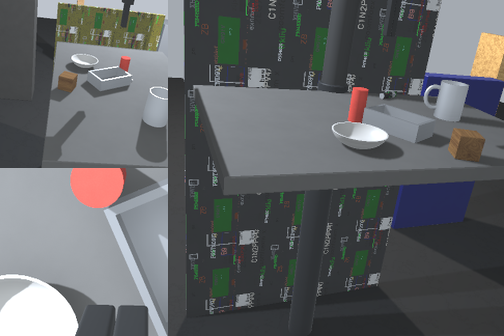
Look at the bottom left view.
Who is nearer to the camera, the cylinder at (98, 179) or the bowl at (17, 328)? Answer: cylinder
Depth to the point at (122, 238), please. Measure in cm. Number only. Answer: 27.9
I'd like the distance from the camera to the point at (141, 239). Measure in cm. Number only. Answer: 31.2
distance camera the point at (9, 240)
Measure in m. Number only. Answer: 0.333
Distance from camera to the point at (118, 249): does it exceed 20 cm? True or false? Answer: true
